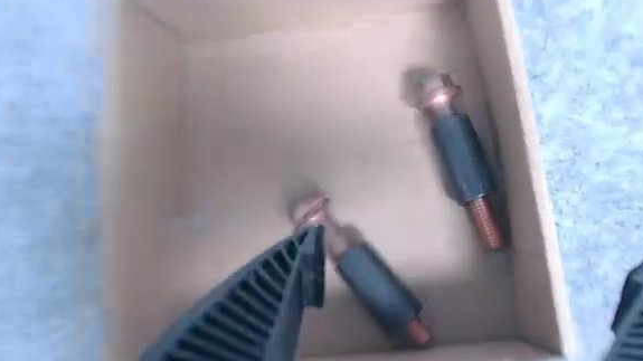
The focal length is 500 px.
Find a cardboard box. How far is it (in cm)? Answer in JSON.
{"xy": [255, 79], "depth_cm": 23.9}
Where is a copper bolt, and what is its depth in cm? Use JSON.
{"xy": [481, 208], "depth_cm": 20.4}
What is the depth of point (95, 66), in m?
0.252
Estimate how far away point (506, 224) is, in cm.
20.6
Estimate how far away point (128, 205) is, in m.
0.187
